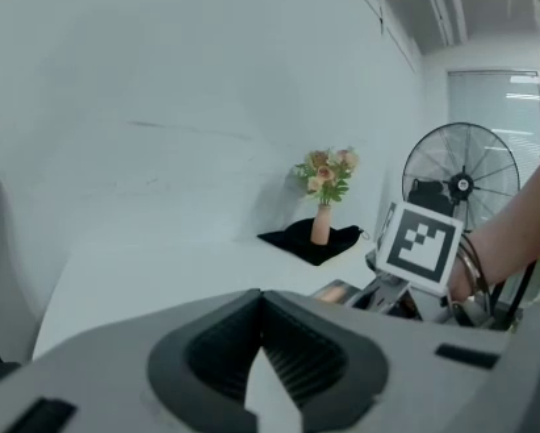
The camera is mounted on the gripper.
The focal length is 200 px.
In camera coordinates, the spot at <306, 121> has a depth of 68 cm.
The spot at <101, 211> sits 37 cm from the camera.
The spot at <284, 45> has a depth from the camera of 53 cm.
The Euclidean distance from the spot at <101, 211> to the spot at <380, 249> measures 52 cm.
